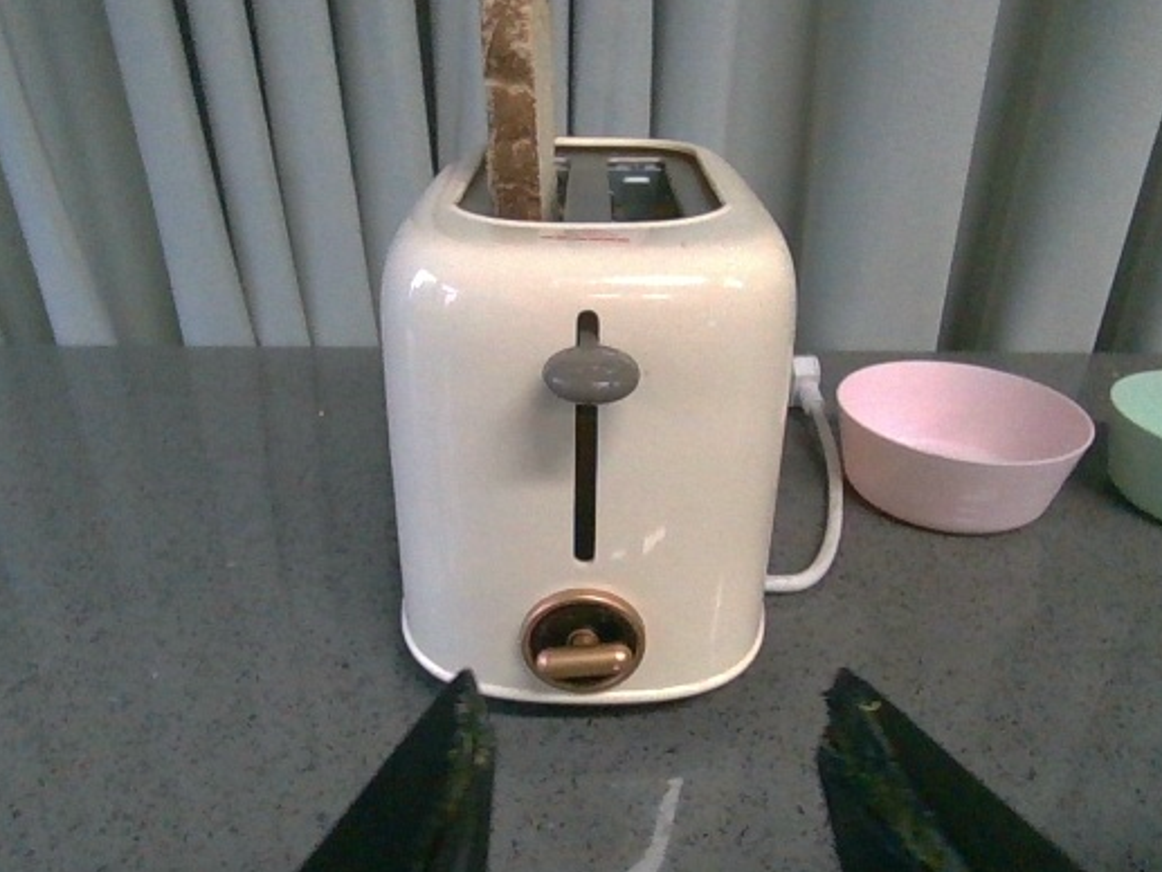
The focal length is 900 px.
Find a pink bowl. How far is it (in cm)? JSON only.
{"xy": [933, 459], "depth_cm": 38.9}
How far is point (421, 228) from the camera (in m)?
0.262
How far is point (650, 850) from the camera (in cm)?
26.4
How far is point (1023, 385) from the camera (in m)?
0.460
